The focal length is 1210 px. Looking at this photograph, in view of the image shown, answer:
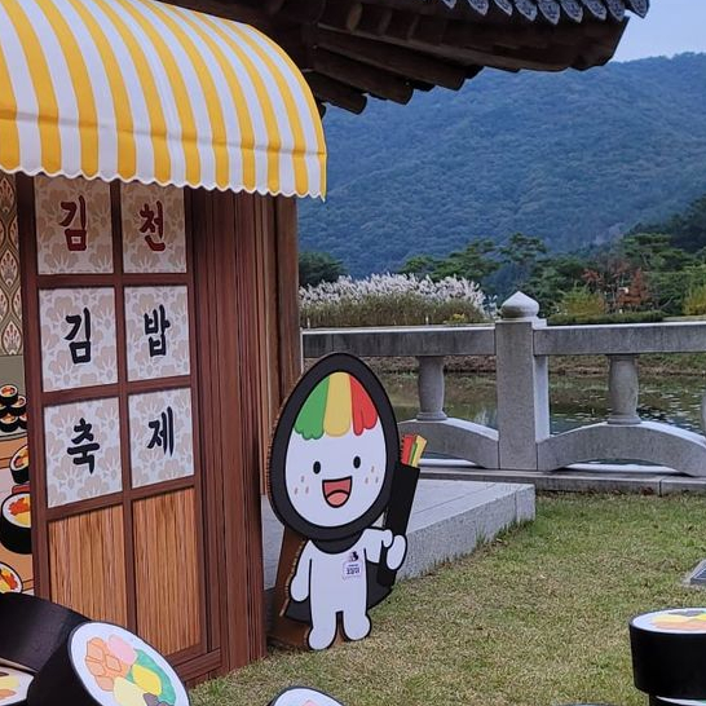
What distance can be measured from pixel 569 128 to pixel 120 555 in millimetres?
75735

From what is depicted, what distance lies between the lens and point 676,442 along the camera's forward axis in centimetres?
926

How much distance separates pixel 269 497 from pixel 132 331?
1018mm

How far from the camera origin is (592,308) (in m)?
27.2

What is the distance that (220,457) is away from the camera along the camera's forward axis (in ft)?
17.4

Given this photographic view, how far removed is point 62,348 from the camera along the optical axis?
14.8 ft

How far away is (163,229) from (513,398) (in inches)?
200

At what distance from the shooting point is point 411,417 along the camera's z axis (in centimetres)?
1058

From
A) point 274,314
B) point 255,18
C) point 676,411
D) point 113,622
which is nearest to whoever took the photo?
point 113,622

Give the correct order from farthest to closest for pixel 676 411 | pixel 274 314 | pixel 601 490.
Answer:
pixel 676 411 > pixel 601 490 > pixel 274 314

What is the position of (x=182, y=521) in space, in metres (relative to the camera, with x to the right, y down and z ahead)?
(-0.73, 0.72, 5.11)

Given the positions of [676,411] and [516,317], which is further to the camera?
[676,411]

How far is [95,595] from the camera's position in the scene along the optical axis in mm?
4617

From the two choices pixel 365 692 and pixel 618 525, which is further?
pixel 618 525

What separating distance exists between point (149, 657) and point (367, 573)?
224 cm

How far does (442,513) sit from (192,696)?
2.87 m

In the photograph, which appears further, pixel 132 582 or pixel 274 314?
pixel 274 314

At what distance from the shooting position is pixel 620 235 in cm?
6337

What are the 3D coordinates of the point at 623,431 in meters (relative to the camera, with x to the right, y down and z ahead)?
(2.06, 0.60, 9.44)

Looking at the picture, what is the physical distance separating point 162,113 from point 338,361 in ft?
6.21

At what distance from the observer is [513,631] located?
19.4 ft

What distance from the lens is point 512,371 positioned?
952 centimetres

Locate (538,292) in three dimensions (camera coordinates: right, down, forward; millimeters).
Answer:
(5680, -1839, 38016)
